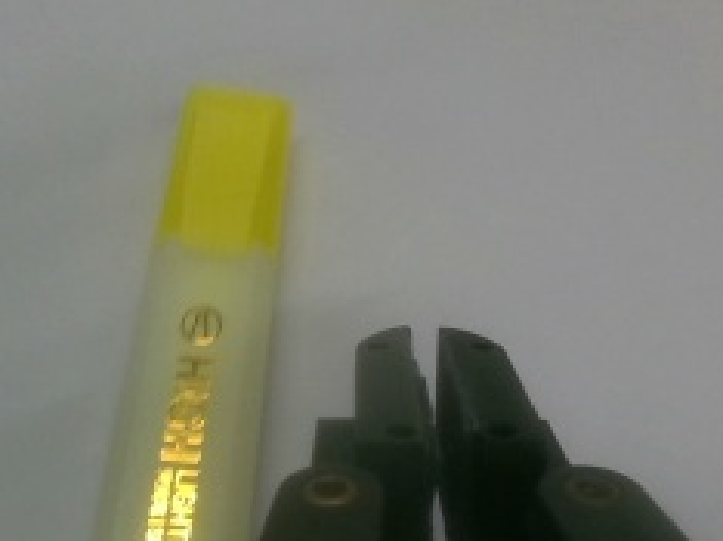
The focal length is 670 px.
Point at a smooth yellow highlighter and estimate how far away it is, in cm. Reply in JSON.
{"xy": [174, 536], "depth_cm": 11.6}
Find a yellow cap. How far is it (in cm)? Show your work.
Location: (233, 143)
Opposite edges: (174, 164), (281, 179)
Apparent span = sqrt((281 - 174)^2 + (179 - 164)^2) = 108 px
Actual span ≈ 2.3 cm
Depth = focal length * actual span / apparent span = 670 * 2.3 / 108 = 14.3 cm
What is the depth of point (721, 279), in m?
0.17
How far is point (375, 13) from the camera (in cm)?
18.4
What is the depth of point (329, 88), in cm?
17.1
